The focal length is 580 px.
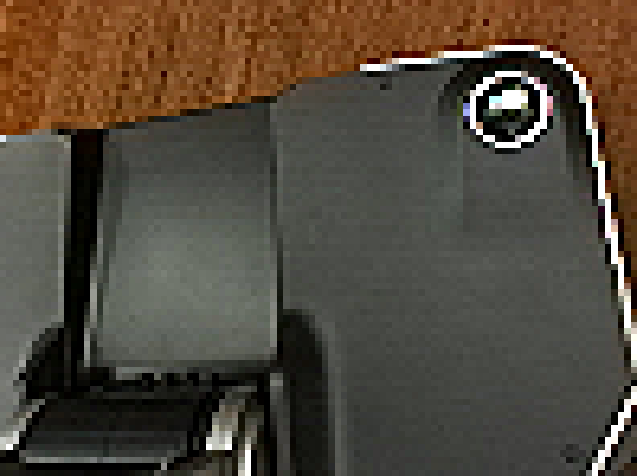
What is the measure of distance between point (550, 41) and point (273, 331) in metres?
0.488

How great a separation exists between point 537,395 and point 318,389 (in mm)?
140

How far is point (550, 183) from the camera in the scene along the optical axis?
405mm

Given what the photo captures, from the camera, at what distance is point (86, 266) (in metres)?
0.499

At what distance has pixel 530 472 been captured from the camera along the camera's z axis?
37.1 cm

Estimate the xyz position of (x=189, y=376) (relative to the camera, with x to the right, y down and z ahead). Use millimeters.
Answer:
(-102, 109, 451)

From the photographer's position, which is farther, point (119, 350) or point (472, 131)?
point (119, 350)

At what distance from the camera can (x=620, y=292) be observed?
0.386 metres

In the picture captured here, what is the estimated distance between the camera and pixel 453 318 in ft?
1.305

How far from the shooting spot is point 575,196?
401 mm

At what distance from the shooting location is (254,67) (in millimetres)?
753

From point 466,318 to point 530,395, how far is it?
62 mm

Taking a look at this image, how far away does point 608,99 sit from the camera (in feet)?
2.218

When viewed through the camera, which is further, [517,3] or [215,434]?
[517,3]

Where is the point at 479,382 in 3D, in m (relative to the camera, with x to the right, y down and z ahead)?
(0.104, 0.095, 0.387)

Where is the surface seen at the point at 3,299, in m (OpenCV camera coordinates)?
(-0.275, 0.053, 0.488)

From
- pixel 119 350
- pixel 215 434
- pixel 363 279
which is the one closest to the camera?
pixel 215 434

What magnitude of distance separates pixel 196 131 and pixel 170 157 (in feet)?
0.107

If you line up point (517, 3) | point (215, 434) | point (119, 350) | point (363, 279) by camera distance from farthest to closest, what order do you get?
point (517, 3) → point (119, 350) → point (363, 279) → point (215, 434)

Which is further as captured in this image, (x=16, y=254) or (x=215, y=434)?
(x=16, y=254)

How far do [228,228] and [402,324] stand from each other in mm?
168

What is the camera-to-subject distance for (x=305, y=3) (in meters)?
0.747

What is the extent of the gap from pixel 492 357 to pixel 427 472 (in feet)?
0.281
